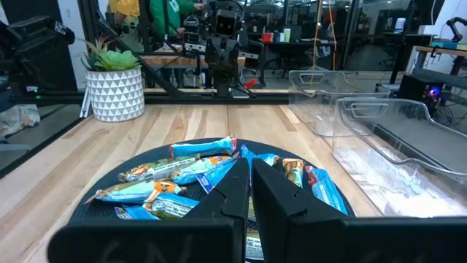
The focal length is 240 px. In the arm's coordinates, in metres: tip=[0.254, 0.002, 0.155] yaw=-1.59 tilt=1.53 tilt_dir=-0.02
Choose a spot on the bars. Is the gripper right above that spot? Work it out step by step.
Bars: at (168, 175)
Where the gripper would land: below the image
Error right in the image ~ -0.113 m
Error up in the image ~ 0.219 m
Image right, in the arm's axes = (cos(yaw), sin(yaw)) = (cos(-1.59), sin(-1.59)) = (-0.019, -1.000)
Image up, in the arm's axes = (-sin(yaw), cos(yaw)) = (1.000, -0.019)
Move = error right * image right + error up * image up = -0.113 * (-0.019, -1.000) + 0.219 * (1.000, -0.019) = (0.221, 0.109) m
Target = tip + move = (0.254, 0.002) + (0.221, 0.109) = (0.475, 0.111) m
Distance to move = sqrt(0.221**2 + 0.109**2) = 0.246 m
Lined up (within 0.02 m)? 0.246 >= 0.02, so no
